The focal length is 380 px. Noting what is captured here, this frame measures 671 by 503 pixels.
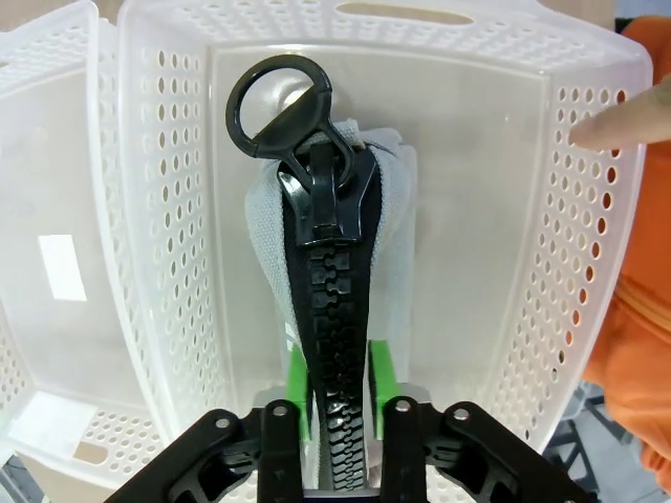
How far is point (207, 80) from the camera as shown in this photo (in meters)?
0.17

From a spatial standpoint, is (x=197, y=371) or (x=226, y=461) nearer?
(x=226, y=461)

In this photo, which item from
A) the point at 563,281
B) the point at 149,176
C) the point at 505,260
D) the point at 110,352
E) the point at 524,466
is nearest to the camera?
the point at 524,466

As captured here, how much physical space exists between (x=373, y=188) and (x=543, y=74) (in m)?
0.14

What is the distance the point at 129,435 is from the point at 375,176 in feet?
0.90

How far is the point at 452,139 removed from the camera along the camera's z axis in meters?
0.19

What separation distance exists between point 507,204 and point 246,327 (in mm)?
175

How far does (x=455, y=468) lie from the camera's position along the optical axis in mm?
92

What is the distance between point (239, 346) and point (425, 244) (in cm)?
13.4

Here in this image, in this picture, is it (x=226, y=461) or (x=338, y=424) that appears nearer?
(x=226, y=461)

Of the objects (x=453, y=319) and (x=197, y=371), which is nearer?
(x=197, y=371)

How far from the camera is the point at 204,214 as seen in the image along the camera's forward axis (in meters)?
0.20

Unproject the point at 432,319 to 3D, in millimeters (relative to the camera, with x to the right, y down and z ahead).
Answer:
(58, 39, 229)

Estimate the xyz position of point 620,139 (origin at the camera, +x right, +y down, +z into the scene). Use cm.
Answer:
(11.9, -4.9, 12.4)

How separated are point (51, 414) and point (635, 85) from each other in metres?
0.45

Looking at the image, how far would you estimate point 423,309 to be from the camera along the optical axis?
0.23 metres

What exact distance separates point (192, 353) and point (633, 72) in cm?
25.6

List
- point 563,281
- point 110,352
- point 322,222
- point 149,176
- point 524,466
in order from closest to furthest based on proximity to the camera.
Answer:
point 524,466
point 322,222
point 149,176
point 563,281
point 110,352

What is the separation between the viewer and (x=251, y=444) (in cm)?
9.3

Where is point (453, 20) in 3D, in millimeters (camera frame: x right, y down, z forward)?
(45, -93, 125)

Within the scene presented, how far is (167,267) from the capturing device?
0.16 meters

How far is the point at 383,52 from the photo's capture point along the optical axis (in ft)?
0.57

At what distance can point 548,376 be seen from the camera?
0.19 meters
